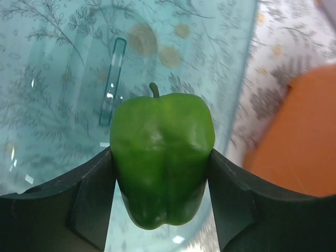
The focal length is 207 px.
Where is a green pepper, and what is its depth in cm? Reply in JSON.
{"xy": [160, 157], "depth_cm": 11.9}
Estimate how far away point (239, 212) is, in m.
0.08
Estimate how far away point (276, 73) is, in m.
0.33
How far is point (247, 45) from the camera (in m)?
0.31
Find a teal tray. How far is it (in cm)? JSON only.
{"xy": [52, 78], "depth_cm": 23.0}
